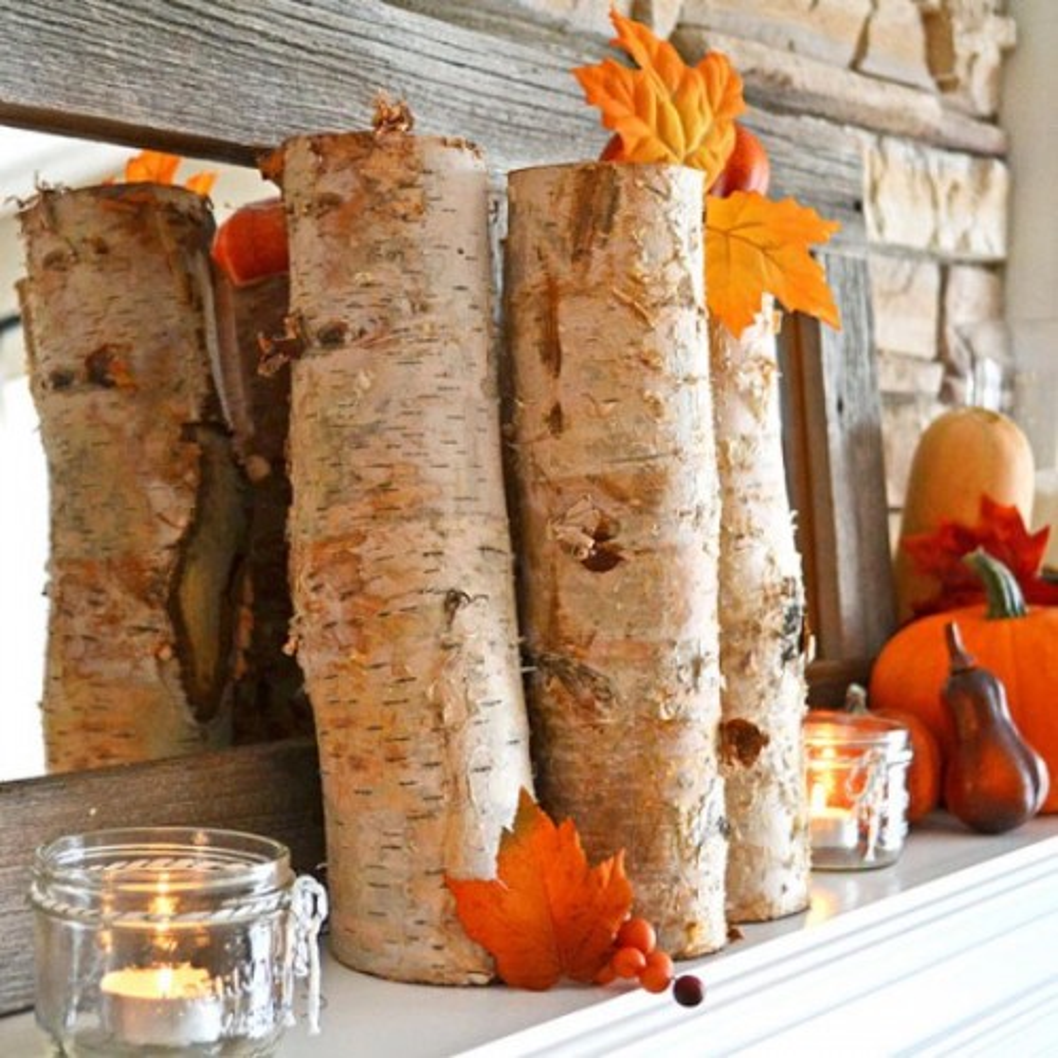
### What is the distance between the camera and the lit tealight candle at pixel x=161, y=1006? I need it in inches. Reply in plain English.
32.1 inches.

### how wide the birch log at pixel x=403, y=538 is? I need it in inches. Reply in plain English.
Close to 3.0 inches.

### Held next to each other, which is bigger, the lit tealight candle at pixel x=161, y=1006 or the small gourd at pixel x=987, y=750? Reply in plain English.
Larger one: the small gourd.

